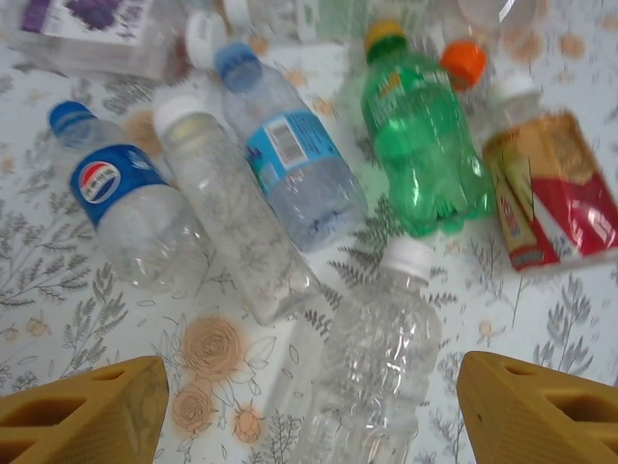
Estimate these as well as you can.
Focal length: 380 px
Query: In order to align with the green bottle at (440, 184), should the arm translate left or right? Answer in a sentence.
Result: Relative to the end effector, the green bottle at (440, 184) falls on the right.
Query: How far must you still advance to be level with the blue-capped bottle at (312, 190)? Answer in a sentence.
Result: The forward offset of the blue-capped bottle at (312, 190) from the gripper's fingertips along the tool axis is 0.129 metres.
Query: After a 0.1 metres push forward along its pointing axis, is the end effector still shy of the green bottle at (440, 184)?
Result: yes
